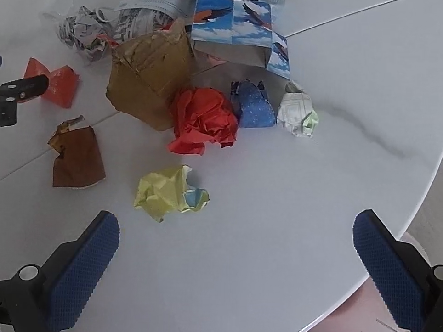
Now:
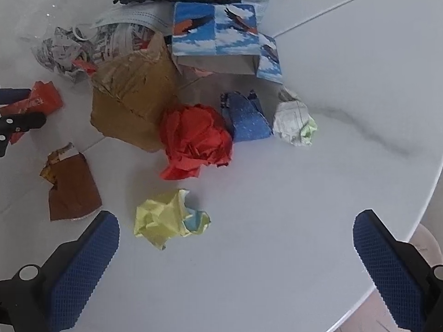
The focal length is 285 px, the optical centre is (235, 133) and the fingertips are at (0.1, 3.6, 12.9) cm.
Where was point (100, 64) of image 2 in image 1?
[120, 42]
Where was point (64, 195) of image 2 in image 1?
[69, 165]
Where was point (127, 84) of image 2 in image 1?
[146, 59]
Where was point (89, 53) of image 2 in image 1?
[110, 34]
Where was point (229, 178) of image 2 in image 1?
[232, 161]
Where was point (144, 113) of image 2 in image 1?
[158, 89]
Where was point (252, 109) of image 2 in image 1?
[260, 97]
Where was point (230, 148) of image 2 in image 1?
[236, 130]
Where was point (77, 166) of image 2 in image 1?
[85, 138]
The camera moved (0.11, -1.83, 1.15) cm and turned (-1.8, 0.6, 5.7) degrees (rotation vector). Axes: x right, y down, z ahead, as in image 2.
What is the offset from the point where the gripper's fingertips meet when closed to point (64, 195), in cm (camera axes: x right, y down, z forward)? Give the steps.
Match in image 1: (69, 165)
Lens distortion: too large to triangulate
Depth ~ 20.9 cm
Right of the camera ~ -14.7 cm
Down from the camera ~ 5.3 cm
From the fingertips = (right, down, depth) - fingertips = (-14.7, 5.3, 20.9) - (0.1, 3.6, 12.9) = (-14.8, 1.7, 8.0) cm
Between the fingers? no
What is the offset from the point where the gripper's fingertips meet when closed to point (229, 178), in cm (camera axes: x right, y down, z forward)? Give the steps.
Match in image 1: (232, 161)
Lens distortion: small
Without the rotation = (232, 161) rotated by (1.8, -0.6, -5.7) degrees = (231, 152)
Parallax in y = 152 - 178 = -26 px
Pixels from centre = 152 - 133 = 19 px
Depth = (focal length * move down - pixels from centre * move ahead) / parallax = (285 * (-1.83) - 19 * 1.15) / (-26) = (-521.55 - 21.85) / (-26) = -543.4 / (-26) = 20.9 cm
Right of the camera = (x - centre x) * depth / focal length = (229 - 235) * 20.9 / 285 = -0.4 cm
Down from the camera = (y - centre y) * depth / focal length = (178 - 133) * 20.9 / 285 = 3.3 cm
From the fingertips = (right, down, depth) - fingertips = (-0.4, 3.3, 20.9) - (0.1, 3.6, 12.9) = (-0.5, -0.3, 8.0) cm
Between the fingers? no
